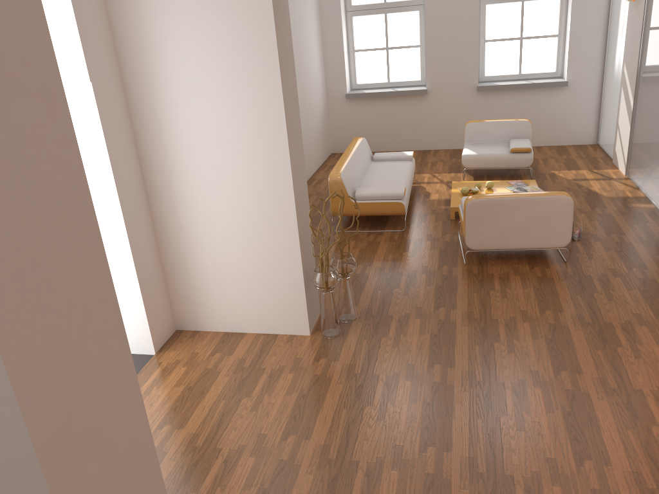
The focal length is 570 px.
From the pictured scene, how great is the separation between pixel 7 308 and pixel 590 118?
358 inches

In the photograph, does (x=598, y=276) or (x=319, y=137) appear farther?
(x=319, y=137)

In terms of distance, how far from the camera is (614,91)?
314 inches

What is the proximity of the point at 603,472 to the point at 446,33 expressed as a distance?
741cm

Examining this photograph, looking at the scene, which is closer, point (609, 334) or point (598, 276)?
point (609, 334)

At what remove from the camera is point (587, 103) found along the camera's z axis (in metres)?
8.77

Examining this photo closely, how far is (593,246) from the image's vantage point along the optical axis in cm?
542

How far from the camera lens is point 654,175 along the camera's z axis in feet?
20.5

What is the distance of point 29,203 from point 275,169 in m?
2.42

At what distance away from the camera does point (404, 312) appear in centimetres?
456

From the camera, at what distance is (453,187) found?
23.0 feet

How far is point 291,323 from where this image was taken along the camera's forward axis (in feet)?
14.3

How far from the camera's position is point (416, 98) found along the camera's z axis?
9.28 m

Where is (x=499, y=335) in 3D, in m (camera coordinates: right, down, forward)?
(1.23, 0.64, 4.14)

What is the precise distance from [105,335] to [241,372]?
86.3 inches

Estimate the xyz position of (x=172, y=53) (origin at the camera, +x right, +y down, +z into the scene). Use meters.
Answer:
(-1.02, -1.26, 3.73)

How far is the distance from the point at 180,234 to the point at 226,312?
71 cm

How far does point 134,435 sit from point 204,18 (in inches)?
103

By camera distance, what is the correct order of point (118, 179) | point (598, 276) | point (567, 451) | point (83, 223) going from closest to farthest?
point (83, 223)
point (567, 451)
point (118, 179)
point (598, 276)

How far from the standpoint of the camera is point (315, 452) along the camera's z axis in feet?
10.5

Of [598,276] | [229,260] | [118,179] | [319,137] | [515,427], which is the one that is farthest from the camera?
[319,137]

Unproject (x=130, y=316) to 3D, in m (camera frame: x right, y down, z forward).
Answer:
(-1.47, 0.52, 4.22)

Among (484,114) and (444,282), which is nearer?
(444,282)
